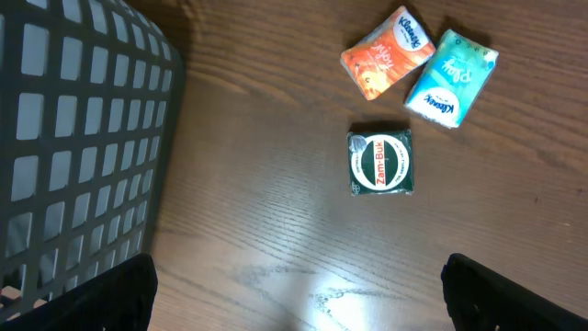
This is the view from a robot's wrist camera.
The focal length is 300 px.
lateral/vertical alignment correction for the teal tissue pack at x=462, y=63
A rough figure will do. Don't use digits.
Right: six inches; up: one inch
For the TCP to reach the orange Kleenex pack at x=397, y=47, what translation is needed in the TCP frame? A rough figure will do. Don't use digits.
Right: four inches; up: two inches; forward: nine inches
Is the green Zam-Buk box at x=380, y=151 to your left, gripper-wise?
Nope
